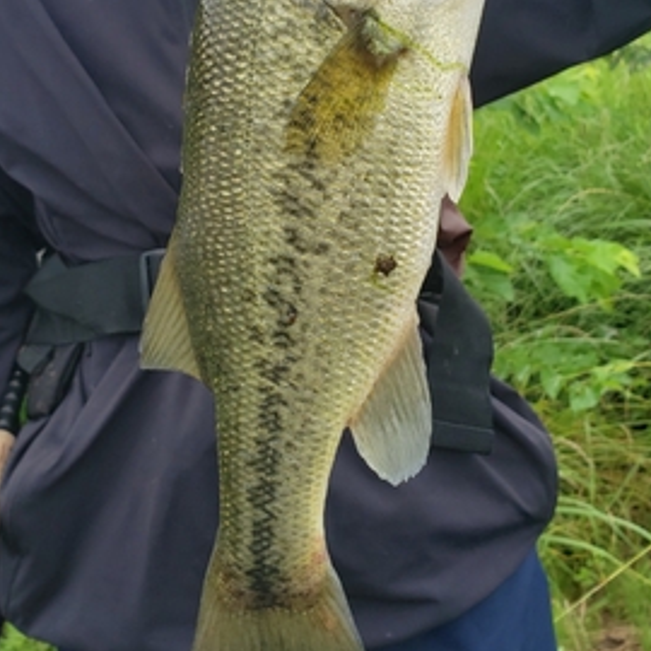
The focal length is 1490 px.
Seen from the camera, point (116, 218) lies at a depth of 100 centimetres.
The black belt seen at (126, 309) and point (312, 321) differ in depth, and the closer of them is point (312, 321).
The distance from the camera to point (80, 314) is 100 centimetres.
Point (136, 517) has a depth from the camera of 96 centimetres.
